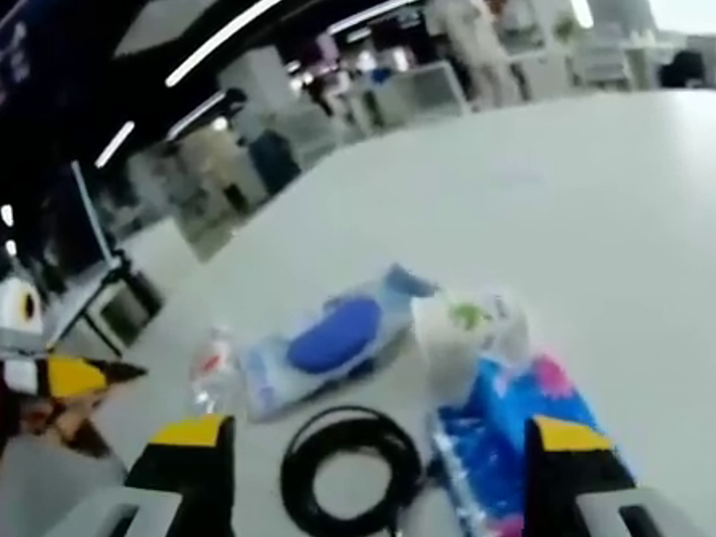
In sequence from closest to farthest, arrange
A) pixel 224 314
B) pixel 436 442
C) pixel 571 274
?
1. pixel 436 442
2. pixel 571 274
3. pixel 224 314

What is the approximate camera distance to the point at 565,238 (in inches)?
13.14

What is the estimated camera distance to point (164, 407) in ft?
1.226

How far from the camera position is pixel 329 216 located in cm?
67.9

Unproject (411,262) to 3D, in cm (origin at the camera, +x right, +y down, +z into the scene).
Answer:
(6.6, -0.7, 42.4)

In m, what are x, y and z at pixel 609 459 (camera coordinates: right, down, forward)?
(0.066, 0.051, 0.062)

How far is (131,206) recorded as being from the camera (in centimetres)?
447.3

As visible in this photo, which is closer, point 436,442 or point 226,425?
point 226,425

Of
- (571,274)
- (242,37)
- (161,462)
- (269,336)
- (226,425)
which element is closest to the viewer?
(161,462)

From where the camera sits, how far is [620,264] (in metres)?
0.267

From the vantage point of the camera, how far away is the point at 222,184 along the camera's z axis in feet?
15.667

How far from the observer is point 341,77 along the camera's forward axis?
316.6cm

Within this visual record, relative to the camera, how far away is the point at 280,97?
456.3 centimetres

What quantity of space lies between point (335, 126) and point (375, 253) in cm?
263.5

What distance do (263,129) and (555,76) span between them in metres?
2.913

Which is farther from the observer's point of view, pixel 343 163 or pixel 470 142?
pixel 343 163

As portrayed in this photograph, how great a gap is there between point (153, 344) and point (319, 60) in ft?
10.945

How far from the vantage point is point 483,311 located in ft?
0.762

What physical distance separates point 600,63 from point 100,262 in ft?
11.348

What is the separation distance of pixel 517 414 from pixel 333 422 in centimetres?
15.3

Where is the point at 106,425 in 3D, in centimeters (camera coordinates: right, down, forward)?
(-39.7, 24.2, 38.6)

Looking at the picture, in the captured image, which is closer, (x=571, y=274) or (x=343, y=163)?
(x=571, y=274)

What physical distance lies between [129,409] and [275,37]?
17.493 feet
